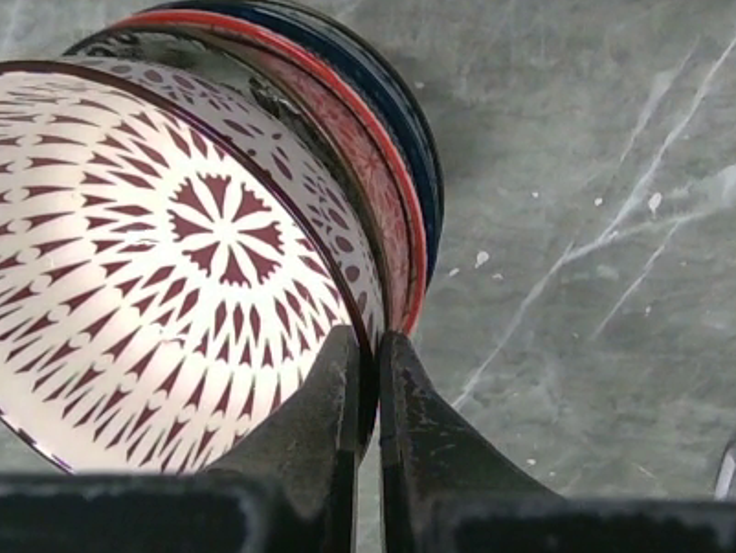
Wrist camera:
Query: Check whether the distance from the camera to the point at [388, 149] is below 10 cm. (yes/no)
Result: no
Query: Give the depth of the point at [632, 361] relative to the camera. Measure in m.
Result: 0.290 m
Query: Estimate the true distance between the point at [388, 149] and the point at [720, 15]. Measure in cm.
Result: 13.6 cm
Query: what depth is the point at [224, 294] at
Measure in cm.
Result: 19.2 cm
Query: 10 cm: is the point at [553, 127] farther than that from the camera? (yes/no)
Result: yes
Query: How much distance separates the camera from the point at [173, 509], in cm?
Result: 3.5 cm
